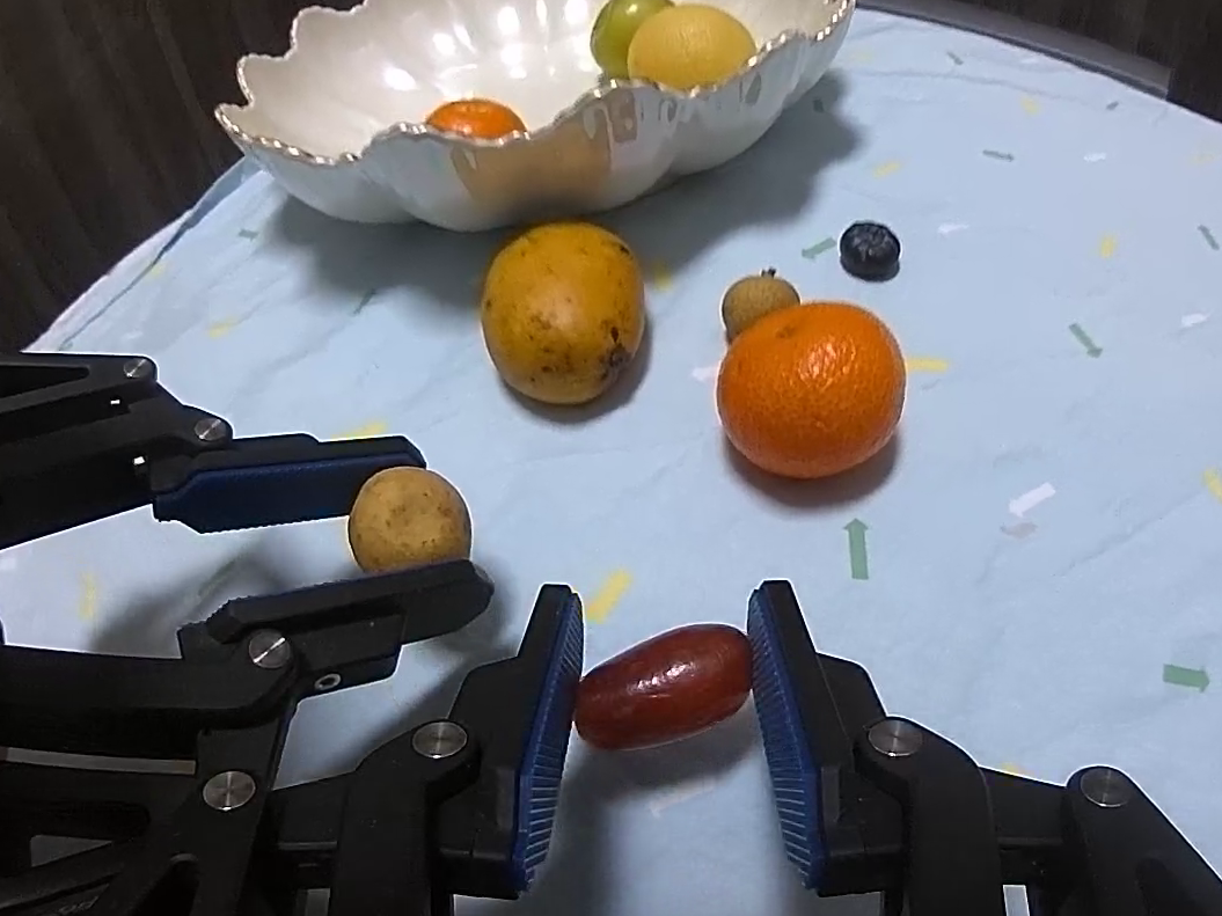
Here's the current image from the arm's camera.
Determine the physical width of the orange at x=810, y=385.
Approximately 4.4 centimeters.
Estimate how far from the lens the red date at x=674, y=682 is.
Approximately 11.4 centimeters.
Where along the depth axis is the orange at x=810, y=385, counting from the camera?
Approximately 15.7 centimeters.
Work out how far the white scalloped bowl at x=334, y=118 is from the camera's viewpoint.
Approximately 31.0 centimeters.
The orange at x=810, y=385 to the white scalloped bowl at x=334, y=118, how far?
Approximately 28.8 centimeters.
